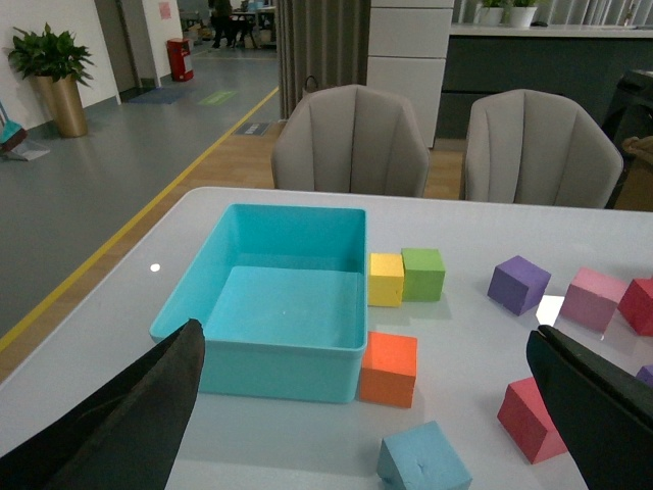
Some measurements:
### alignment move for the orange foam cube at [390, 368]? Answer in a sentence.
You'd go 2.5 inches to the right and 10.6 inches down.

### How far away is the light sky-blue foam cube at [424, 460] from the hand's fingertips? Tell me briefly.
Around 12.6 inches to the light sky-blue foam cube at [424, 460].

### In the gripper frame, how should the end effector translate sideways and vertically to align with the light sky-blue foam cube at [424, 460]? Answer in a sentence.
The sideways and vertical offset from the gripper's axis to the light sky-blue foam cube at [424, 460] is 3.1 inches to the right and 10.8 inches down.

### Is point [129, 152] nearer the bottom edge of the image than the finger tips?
No.

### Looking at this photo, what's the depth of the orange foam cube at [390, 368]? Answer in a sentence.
The depth is 17.8 inches.

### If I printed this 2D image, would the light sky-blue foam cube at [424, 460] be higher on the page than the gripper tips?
No.

